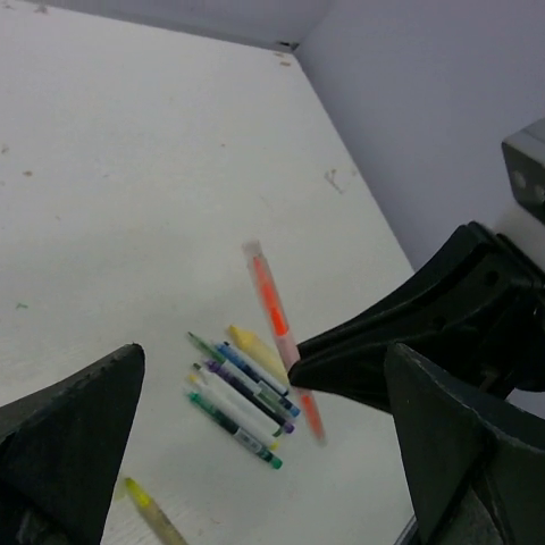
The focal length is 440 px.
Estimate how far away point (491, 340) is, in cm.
20.9
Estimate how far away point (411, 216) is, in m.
0.796
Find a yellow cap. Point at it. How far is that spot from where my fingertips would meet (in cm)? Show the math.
Where the fingertips would meet: pixel (269, 349), depth ≈ 14.8 cm
Yellow cap: pixel (136, 493), depth ≈ 33.9 cm
Forward = object depth − fingertip depth = 33.9 − 14.8 = 19.1 cm
Right of the fingertips ≈ -11.4 cm
Down from the fingertips ≈ 14.4 cm
Distance = √(forward² + right² + down²) = √(19.1² + (-11.4)² + 14.4²) = 26.5 cm
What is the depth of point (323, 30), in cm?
82.3
